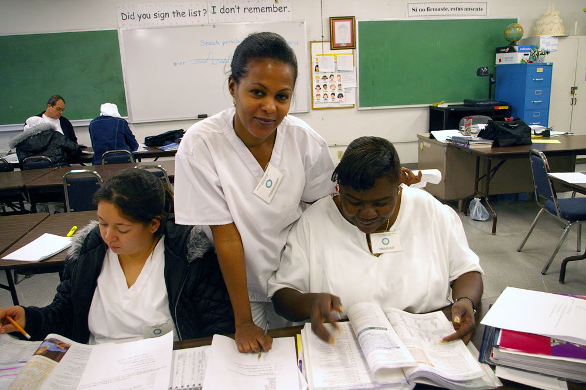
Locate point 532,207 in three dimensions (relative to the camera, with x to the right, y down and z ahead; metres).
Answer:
(2.64, 0.14, 4.25)

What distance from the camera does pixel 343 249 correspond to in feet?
3.89

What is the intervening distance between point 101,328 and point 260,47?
944 millimetres

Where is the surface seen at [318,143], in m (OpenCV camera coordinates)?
(0.09, -0.17, 1.29)

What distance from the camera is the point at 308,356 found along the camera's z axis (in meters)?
0.91

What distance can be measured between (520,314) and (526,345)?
0.09m

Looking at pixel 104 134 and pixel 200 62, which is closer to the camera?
pixel 104 134

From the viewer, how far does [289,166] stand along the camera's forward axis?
4.09 feet

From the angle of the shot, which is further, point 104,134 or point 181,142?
point 104,134

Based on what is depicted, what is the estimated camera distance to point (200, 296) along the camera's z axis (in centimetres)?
120

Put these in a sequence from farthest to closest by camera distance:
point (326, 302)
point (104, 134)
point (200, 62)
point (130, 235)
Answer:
point (200, 62)
point (104, 134)
point (130, 235)
point (326, 302)

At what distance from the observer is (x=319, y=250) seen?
1.20m

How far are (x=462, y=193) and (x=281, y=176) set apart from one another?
3.57m

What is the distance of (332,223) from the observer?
48.2 inches

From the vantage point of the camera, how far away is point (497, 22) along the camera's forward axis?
18.1 feet

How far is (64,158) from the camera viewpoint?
4.24m

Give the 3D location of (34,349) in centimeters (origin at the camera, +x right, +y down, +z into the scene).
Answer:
(-69, 41, 103)

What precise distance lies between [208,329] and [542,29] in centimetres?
635

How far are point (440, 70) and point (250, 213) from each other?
207 inches

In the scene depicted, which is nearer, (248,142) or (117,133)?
(248,142)

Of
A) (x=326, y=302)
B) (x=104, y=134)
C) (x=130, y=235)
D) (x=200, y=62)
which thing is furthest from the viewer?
(x=200, y=62)

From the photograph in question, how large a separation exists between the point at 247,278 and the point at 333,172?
46cm

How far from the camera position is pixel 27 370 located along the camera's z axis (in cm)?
86
